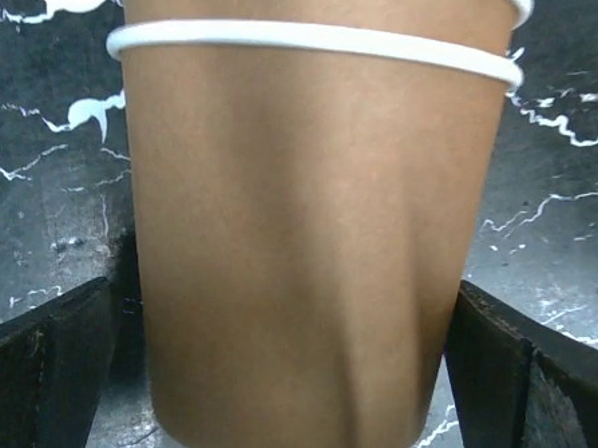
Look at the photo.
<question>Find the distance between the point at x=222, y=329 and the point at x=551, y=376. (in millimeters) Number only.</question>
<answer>56</answer>
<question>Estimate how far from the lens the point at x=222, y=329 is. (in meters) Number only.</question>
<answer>0.107</answer>
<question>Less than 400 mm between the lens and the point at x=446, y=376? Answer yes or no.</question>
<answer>Yes.</answer>
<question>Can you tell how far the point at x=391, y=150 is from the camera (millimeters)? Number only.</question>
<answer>97</answer>
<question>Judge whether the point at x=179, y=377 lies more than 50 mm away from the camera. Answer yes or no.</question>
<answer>Yes.</answer>
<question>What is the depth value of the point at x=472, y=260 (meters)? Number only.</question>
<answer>0.180</answer>
